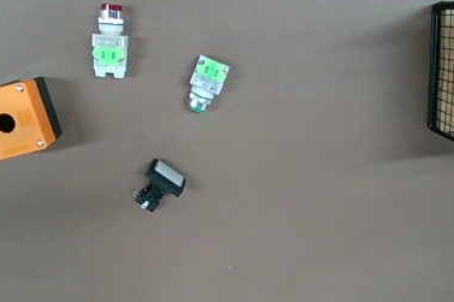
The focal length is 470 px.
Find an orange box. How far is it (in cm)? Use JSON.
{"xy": [15, 119], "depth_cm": 51.7}
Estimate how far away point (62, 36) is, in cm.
55.3
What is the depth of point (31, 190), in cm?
60.4
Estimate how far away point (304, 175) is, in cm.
61.4
